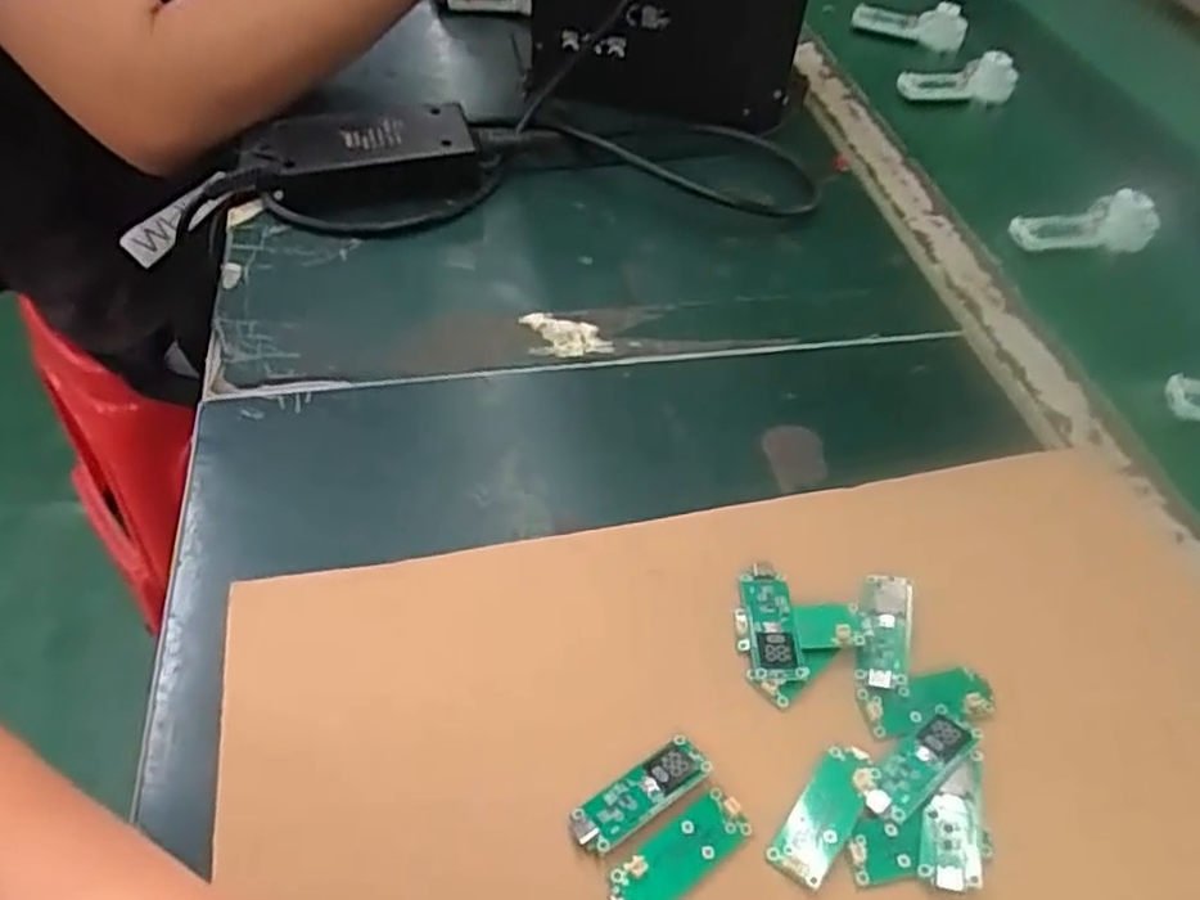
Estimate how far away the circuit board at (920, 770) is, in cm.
29.8
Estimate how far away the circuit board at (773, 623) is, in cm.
33.3
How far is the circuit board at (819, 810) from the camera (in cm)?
28.7
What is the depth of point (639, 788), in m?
0.28
